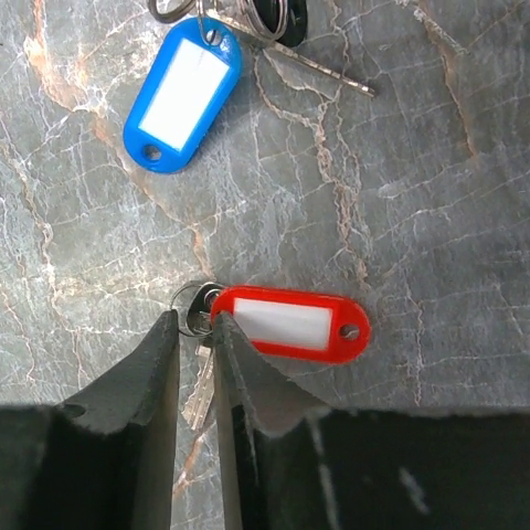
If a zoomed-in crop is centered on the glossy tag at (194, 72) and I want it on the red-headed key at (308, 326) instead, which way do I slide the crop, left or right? right
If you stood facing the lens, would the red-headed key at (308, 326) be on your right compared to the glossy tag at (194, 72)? no
